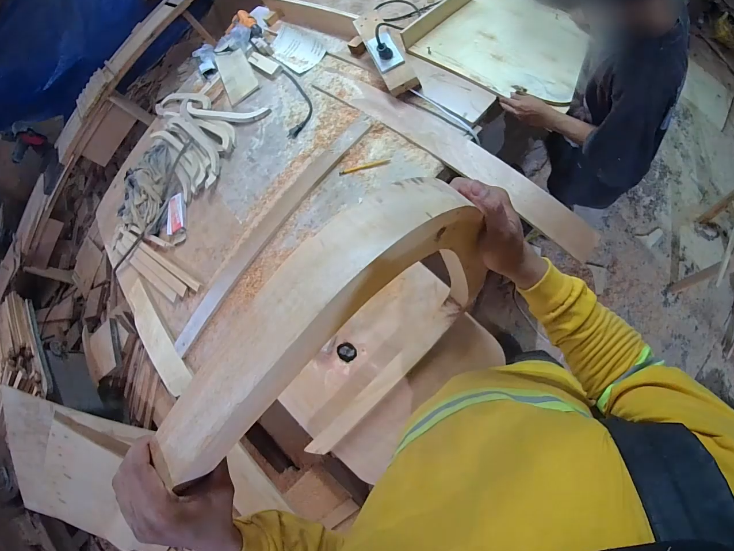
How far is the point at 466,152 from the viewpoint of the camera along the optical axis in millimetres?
785

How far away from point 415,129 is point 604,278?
1.047 meters

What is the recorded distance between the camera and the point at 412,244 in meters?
0.232

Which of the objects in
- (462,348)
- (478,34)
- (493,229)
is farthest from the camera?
(478,34)

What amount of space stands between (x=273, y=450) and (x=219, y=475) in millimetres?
1248

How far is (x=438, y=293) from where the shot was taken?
0.741 m

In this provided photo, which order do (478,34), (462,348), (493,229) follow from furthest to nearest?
1. (478,34)
2. (462,348)
3. (493,229)

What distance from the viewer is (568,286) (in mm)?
346

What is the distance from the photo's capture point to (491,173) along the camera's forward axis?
2.449 ft

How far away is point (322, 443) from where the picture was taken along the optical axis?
70.6 centimetres

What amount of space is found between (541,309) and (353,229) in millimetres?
261

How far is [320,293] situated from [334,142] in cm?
78.7

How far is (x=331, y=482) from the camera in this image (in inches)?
39.05

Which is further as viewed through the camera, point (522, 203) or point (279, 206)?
point (279, 206)

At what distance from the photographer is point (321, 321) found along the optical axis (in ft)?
0.699

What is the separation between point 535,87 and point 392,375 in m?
0.787

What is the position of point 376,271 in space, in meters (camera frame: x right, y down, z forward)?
(0.006, -0.002, 0.219)

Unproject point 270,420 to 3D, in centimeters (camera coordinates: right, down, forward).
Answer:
(-43.4, 62.6, 142.5)

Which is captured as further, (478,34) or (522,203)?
(478,34)

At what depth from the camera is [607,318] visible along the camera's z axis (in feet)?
1.123

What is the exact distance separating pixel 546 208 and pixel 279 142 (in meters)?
0.747

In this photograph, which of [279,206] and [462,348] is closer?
[462,348]

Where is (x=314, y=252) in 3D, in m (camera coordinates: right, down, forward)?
(-0.031, -0.014, 0.212)
